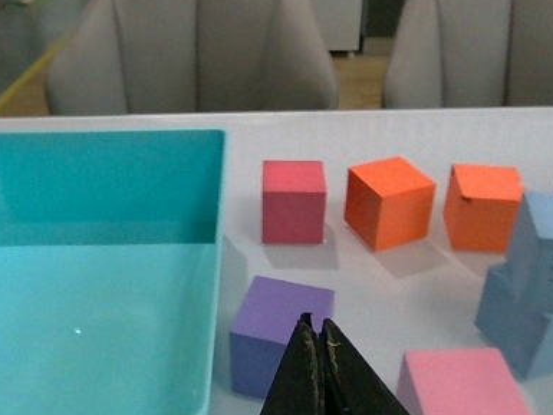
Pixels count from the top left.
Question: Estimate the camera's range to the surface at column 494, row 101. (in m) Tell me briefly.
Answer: Roughly 1.029 m from the viewpoint.

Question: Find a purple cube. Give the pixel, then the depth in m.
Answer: column 279, row 332, 0.371 m

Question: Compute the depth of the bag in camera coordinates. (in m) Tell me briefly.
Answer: I can't see the bag here.

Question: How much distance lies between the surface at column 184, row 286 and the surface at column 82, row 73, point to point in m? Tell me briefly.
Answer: My estimate is 0.555 m.

